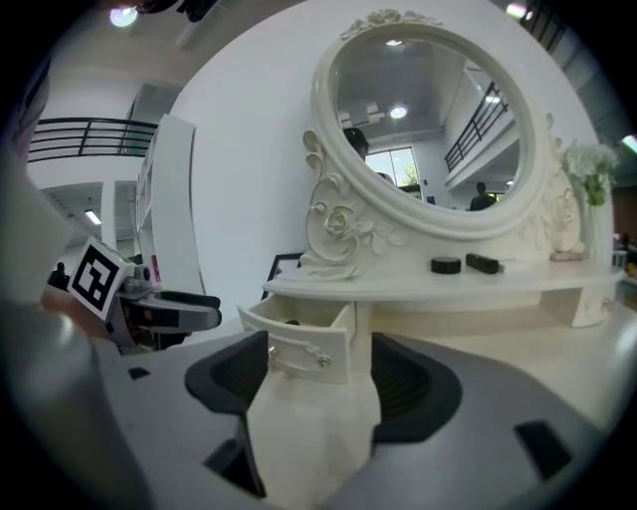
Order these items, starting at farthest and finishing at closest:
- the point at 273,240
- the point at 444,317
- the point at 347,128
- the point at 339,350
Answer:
the point at 273,240, the point at 347,128, the point at 444,317, the point at 339,350

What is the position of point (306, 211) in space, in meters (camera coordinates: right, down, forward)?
(-0.036, -0.118, 0.391)

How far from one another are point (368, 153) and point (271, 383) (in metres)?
0.418

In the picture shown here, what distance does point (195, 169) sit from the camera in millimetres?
693

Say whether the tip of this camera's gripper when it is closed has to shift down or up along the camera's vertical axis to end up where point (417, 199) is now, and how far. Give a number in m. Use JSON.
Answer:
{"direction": "up", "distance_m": 0.149}

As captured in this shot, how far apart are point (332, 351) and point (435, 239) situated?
0.246 m

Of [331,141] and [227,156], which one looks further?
[227,156]

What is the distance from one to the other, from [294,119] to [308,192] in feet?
0.826

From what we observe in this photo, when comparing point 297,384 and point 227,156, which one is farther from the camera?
point 227,156

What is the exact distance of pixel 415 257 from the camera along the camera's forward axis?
24.8 cm

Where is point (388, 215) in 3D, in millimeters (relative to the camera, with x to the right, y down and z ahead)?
(127, -74, 256)

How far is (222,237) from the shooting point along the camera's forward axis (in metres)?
0.609

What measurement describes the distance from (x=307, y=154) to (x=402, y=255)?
11.39 inches

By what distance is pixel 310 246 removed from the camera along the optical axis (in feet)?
1.107

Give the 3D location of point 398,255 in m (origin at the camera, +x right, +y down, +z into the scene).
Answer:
(0.148, -0.001, 0.262)

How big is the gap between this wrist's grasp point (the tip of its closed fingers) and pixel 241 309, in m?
0.135

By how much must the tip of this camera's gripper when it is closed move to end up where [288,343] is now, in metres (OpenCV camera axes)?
(-0.027, 0.041, 0.040)

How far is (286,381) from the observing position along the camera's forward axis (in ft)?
0.488

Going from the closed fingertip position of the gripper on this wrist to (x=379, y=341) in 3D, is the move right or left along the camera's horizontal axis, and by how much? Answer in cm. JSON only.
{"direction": "right", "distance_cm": 4.0}

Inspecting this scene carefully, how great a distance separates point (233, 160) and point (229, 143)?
0.359ft

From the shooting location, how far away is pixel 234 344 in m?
0.062

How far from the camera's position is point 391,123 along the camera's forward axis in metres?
0.240

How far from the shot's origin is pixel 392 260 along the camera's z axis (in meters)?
0.268

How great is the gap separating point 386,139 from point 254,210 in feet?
1.454

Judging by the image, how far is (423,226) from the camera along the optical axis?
0.735 feet

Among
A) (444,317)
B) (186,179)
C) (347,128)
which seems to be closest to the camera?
(444,317)

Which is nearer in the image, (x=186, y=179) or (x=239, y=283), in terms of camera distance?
(x=239, y=283)
